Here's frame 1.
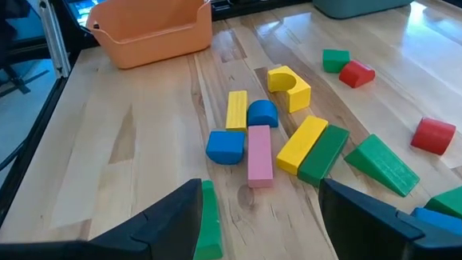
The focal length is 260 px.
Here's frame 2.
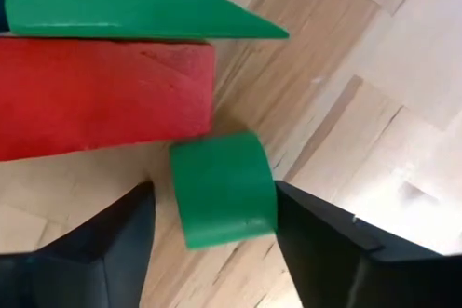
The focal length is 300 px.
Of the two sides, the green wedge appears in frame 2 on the left.
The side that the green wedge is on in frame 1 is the right.
